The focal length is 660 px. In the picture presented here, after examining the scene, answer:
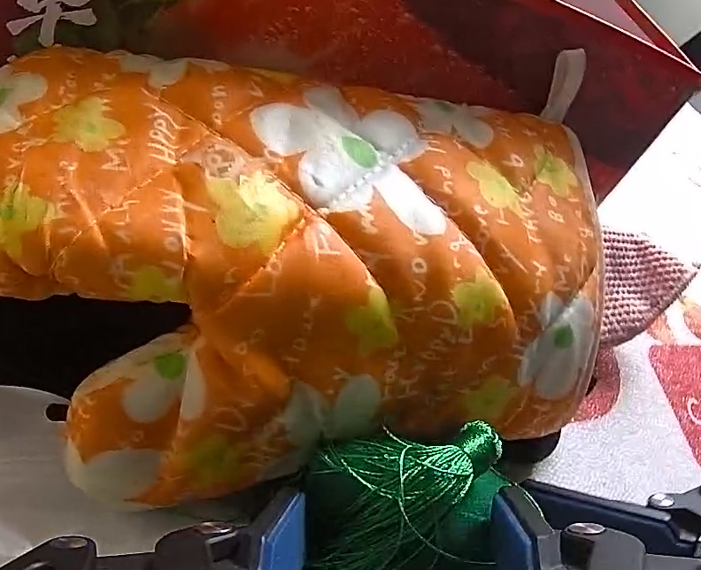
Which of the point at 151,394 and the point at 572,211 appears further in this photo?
the point at 572,211

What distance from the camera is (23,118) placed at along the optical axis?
0.467 feet

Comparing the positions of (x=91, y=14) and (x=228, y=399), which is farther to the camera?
(x=91, y=14)

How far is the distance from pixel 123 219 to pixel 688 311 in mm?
342

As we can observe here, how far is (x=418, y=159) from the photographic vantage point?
187 mm

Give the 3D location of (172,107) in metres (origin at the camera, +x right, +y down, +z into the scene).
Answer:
(-0.045, -0.045, 0.159)

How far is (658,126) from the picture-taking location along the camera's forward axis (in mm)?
258

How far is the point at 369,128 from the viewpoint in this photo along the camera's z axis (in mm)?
187

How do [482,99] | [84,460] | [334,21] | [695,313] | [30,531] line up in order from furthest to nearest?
[695,313] → [482,99] → [334,21] → [30,531] → [84,460]

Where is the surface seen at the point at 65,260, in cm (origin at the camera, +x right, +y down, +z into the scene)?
(-5.9, -0.6, 12.8)

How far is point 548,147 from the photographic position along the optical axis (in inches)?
8.79

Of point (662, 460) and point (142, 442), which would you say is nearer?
point (142, 442)

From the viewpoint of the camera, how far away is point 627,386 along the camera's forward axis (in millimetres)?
296

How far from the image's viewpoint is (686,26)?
3.440ft

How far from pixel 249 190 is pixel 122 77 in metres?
0.052

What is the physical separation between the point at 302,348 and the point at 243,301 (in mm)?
19

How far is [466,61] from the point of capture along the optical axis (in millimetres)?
217

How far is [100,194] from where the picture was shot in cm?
13.4

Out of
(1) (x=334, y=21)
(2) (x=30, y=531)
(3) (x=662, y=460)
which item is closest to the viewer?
(2) (x=30, y=531)

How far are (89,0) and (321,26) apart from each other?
2.82 inches

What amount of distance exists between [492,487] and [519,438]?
9.0 cm

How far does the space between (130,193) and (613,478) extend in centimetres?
22.2

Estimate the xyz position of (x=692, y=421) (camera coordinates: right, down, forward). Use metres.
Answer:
(0.174, 0.068, 0.299)
